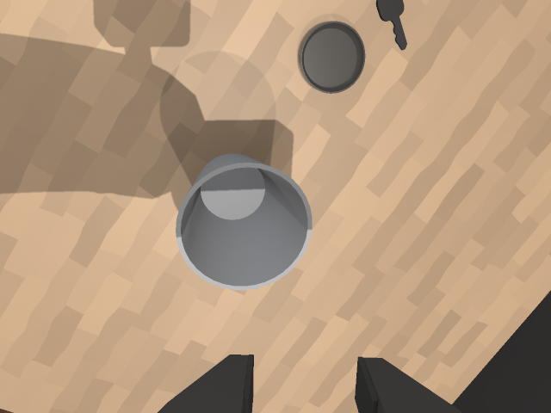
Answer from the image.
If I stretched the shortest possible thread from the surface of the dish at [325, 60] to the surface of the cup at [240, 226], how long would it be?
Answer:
7.4 centimeters
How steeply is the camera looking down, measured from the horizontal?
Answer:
68 degrees
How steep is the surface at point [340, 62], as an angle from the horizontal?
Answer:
0 degrees
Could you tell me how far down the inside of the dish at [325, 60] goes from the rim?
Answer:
0.7 centimeters
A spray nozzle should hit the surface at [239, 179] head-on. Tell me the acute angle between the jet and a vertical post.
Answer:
0 degrees
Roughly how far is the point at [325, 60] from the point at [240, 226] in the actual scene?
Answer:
15.1 centimeters
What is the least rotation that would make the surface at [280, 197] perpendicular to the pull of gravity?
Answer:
82 degrees
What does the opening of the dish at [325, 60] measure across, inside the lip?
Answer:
5.1 centimeters
